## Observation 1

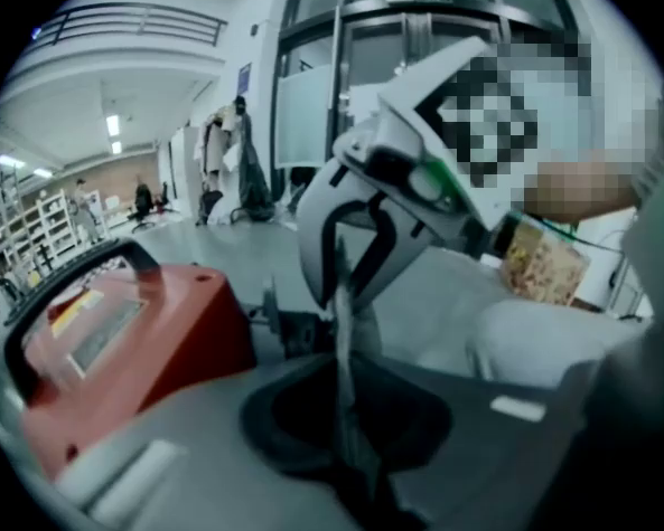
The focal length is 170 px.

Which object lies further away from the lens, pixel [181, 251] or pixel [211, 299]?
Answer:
pixel [181, 251]
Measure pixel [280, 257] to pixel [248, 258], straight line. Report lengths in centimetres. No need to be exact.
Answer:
about 21 cm
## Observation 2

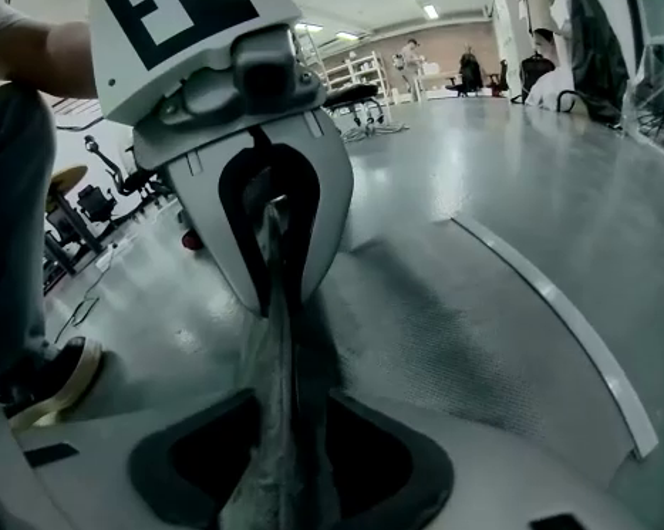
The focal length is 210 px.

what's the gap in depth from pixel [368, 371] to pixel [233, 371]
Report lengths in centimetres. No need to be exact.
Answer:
about 3 cm
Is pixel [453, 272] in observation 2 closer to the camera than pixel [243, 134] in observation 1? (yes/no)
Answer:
yes
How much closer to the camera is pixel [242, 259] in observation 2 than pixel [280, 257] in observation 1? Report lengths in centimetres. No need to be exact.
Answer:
97 cm
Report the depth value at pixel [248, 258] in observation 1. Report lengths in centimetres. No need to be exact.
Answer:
about 104 cm
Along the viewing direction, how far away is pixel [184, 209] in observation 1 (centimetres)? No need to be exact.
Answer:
about 225 cm
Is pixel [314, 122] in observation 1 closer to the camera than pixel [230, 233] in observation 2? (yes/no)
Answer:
no
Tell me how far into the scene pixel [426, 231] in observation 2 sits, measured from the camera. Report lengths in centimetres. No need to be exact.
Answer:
about 25 cm
